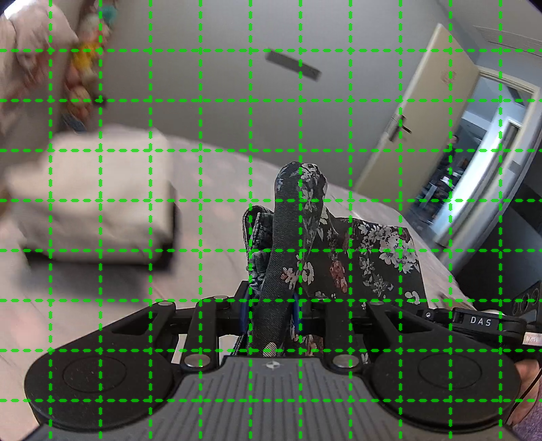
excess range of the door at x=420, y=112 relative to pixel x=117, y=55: 53 cm
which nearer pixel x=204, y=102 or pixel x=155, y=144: pixel x=155, y=144
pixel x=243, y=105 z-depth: 165 cm
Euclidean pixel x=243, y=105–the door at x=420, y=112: 150 cm
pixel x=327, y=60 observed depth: 154 cm
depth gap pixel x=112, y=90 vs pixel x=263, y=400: 132 cm
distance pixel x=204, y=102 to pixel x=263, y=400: 185 cm
